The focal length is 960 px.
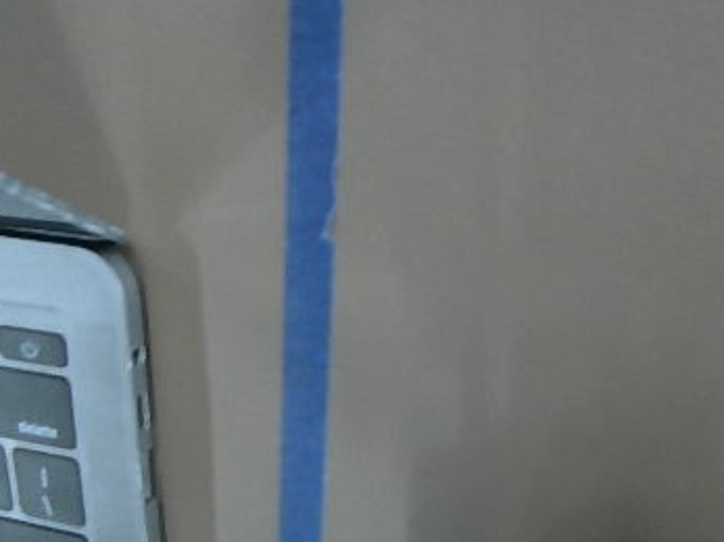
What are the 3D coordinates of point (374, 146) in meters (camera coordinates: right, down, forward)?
(0.002, -0.022, 0.170)

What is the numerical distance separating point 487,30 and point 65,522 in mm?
139

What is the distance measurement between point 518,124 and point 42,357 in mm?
110

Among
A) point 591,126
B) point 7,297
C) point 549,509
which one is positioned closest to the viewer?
point 591,126

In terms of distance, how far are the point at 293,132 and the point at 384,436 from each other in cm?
6.0

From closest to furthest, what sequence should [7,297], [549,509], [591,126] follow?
[591,126] → [549,509] → [7,297]

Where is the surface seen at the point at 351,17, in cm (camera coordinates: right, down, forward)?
(-0.2, -4.2, 16.5)

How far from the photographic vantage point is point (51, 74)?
19.2 centimetres

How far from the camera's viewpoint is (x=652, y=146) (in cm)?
15.1

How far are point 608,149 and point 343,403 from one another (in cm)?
7.1

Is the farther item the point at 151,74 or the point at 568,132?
the point at 151,74

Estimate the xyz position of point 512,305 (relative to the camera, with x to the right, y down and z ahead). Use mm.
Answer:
(27, 6, 168)

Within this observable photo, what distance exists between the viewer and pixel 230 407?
7.82 inches

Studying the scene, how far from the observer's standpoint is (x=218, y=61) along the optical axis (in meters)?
0.177

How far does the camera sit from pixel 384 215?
6.80 inches

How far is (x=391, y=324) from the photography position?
17.9 centimetres

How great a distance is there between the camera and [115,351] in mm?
196

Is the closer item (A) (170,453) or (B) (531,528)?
(B) (531,528)

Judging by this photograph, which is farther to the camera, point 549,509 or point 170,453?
point 170,453

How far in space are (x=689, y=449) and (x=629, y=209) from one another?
4.4 cm

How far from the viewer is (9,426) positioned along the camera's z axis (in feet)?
0.693

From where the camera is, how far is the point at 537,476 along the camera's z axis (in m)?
0.176
